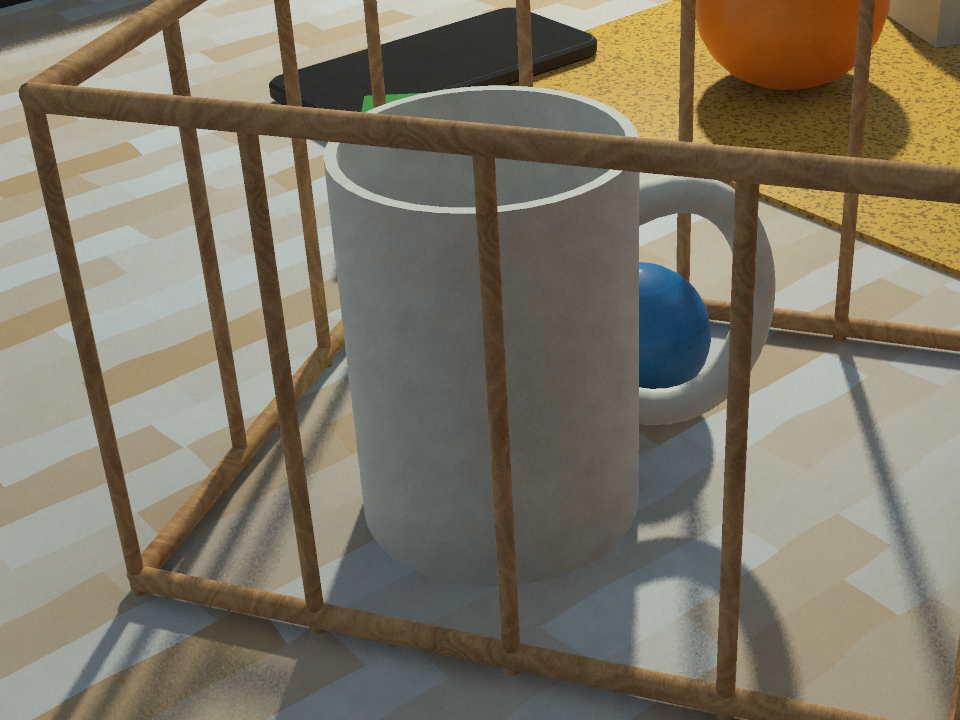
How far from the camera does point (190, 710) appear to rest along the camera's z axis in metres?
0.357

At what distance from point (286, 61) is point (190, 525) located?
0.439 ft

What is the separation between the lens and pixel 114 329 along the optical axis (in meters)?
0.515

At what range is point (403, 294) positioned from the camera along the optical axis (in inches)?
13.80

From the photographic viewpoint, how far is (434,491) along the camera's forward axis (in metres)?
0.378

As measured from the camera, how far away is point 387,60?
692mm

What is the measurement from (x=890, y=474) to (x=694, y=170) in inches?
6.95

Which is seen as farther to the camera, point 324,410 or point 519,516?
point 324,410

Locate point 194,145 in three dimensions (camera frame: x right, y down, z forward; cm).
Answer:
(-7.3, -5.5, 38.7)

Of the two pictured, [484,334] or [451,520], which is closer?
[484,334]

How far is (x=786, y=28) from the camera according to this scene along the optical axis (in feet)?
2.013

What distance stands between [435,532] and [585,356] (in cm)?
6.2

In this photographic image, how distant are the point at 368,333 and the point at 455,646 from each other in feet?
0.256

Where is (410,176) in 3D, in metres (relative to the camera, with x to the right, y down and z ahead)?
(-0.018, -0.049, 0.403)

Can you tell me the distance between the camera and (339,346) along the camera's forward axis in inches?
19.19

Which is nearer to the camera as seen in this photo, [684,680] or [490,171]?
[490,171]

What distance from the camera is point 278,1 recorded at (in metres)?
0.423
